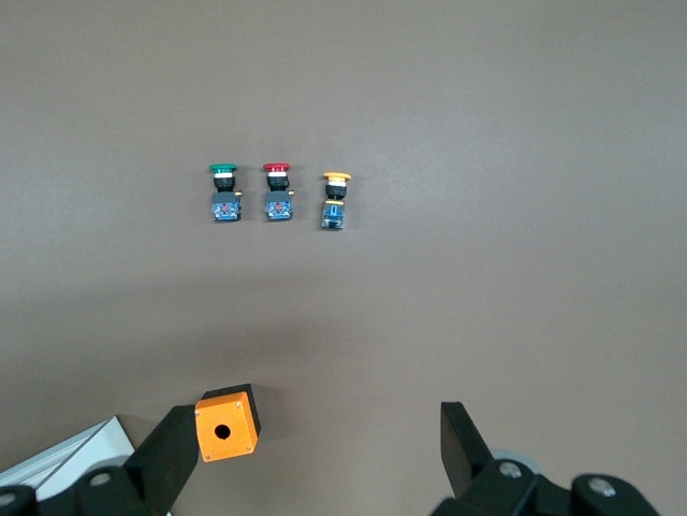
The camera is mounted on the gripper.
[request] Out of pixel (658, 86) and pixel (514, 498), which is closer in?
[reply] pixel (514, 498)
[request] distance camera the table seen at (321, 452)
Give it in inches. Roughly is fine. Spell it out.
[reply] twenty-five inches
[request] What's the straight distance from pixel (159, 41) over to the table seen at (321, 452)? Give it in inches. Roughly is fine. Spell it out.
[reply] twenty-five inches
[request] Estimate how far from the lens pixel (52, 175) is. Give it in inches. Roughly is fine. Spell it out.
[reply] twenty-three inches
[request] Where along the depth axis is pixel (391, 426), counting from the camera? Give it in inches. Roughly is fine. Spell it out.
[reply] twenty-five inches
[request] So how far is pixel (52, 175) from pixel (381, 392)? Give it in inches. Roughly is fine. Spell it out.
[reply] twenty-three inches
[request] If I'm looking through this camera, how far away is pixel (381, 392)? Give it in inches. Roughly is fine. Spell it out.
[reply] twenty-five inches
[request] Pixel (42, 199): more than 54 inches from the lens or not? Return a boolean.
[reply] false
